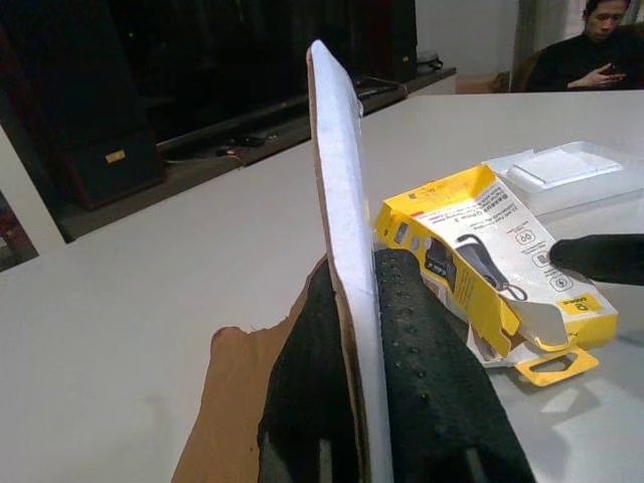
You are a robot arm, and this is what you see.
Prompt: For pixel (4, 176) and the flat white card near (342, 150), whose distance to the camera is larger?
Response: pixel (4, 176)

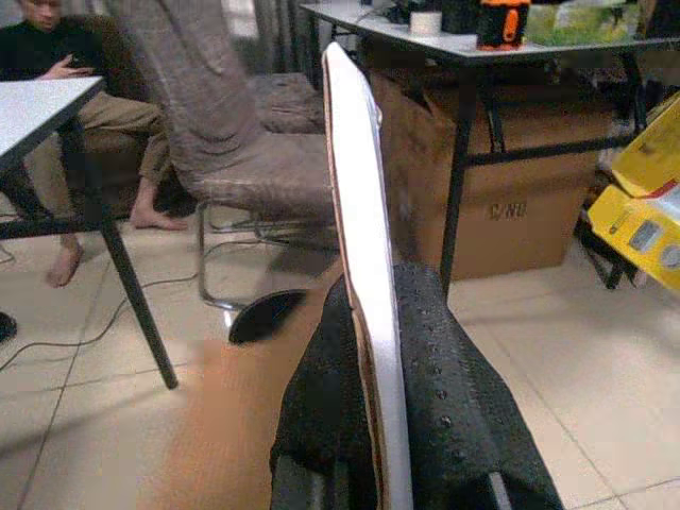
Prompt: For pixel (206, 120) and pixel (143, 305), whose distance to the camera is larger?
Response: pixel (206, 120)

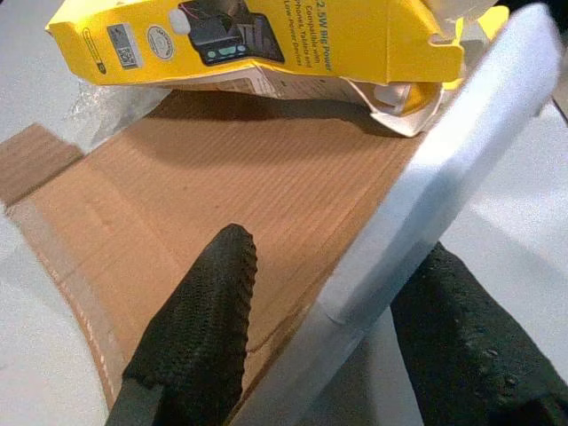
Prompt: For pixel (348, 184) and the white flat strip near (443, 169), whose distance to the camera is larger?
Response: pixel (348, 184)

